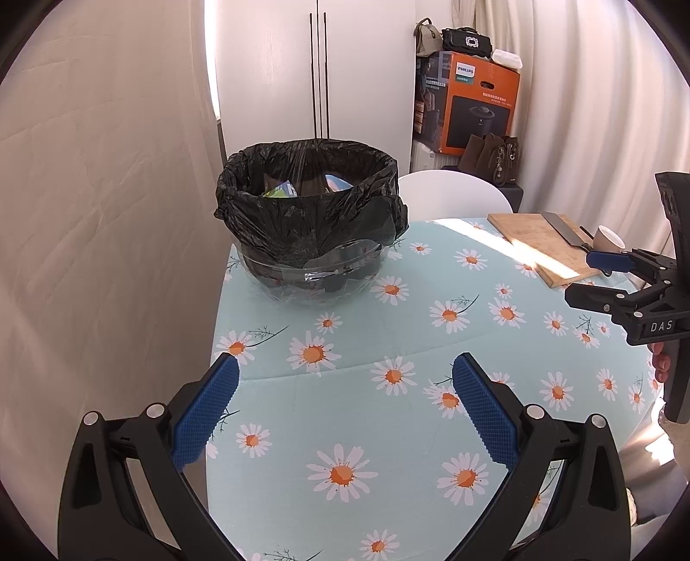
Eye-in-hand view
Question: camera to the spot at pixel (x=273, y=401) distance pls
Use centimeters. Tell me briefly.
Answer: 27.6cm.

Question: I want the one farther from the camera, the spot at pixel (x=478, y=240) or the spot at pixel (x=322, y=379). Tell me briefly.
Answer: My answer is the spot at pixel (x=478, y=240).

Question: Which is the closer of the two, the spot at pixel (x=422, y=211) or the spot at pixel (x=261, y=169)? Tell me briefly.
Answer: Should be the spot at pixel (x=261, y=169).

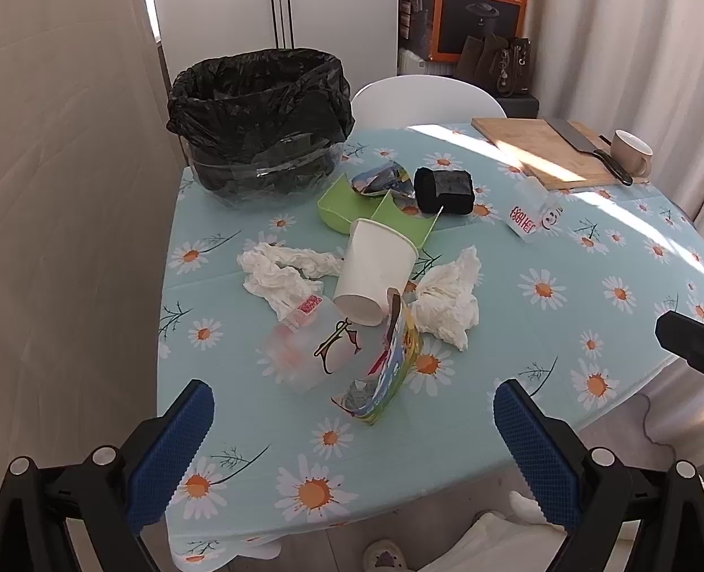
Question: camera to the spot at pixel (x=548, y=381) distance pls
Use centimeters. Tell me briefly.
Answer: 30.5cm.

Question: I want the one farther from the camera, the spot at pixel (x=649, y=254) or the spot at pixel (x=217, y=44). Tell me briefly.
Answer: My answer is the spot at pixel (x=217, y=44).

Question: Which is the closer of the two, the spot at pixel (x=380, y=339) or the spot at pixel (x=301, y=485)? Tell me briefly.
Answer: Should be the spot at pixel (x=301, y=485).

